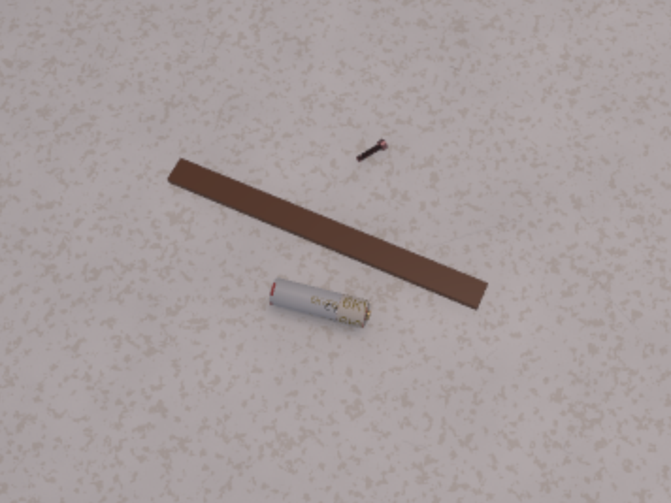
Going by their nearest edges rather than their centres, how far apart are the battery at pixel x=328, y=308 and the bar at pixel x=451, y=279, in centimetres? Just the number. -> 2.0
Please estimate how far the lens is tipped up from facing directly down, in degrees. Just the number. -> 24
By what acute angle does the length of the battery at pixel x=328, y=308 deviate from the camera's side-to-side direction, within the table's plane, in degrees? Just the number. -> 16
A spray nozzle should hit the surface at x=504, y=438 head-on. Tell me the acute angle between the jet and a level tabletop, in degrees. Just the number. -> 90
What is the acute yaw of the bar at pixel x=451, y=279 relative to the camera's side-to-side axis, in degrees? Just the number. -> 26
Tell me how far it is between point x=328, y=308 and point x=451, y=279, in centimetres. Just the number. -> 6.6
